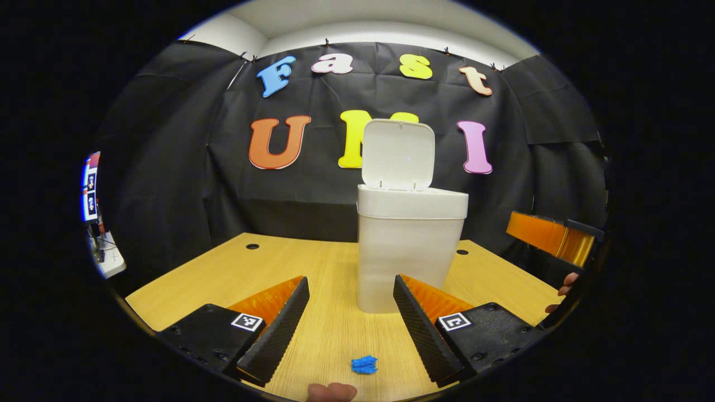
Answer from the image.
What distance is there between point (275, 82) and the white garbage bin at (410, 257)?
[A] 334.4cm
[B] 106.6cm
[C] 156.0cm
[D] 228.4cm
B
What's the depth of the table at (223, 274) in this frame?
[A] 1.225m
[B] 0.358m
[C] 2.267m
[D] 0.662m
B
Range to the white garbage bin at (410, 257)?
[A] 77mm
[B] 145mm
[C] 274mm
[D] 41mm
C
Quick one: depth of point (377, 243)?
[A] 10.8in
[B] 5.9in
A
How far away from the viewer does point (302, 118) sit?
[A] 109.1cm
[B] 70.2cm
B
